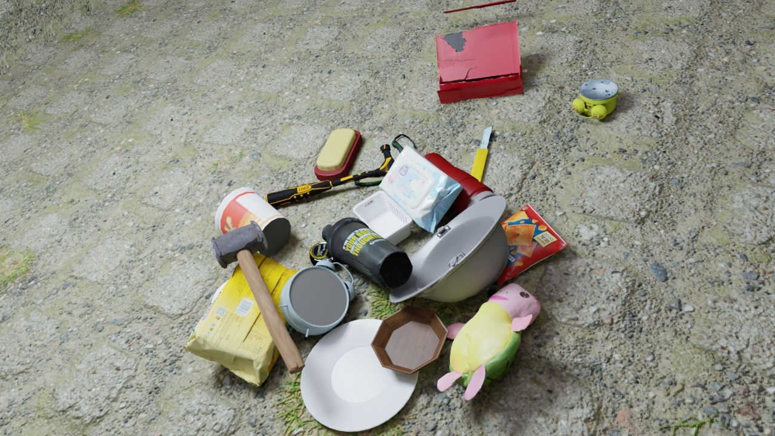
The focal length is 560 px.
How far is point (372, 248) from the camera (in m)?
1.007
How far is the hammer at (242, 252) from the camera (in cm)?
96.7
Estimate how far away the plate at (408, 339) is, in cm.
94.2
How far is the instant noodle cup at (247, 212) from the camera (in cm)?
120.9
